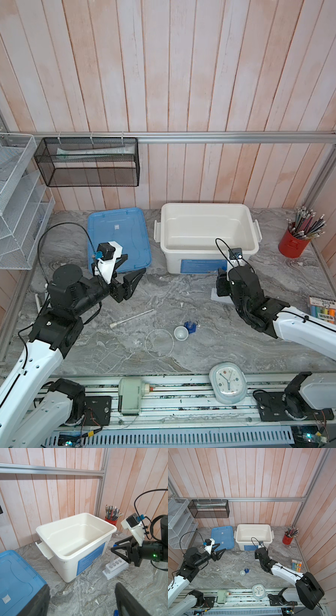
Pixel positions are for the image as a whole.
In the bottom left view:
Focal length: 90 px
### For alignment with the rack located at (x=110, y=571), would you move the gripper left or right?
right

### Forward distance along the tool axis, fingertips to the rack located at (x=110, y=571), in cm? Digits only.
24.4

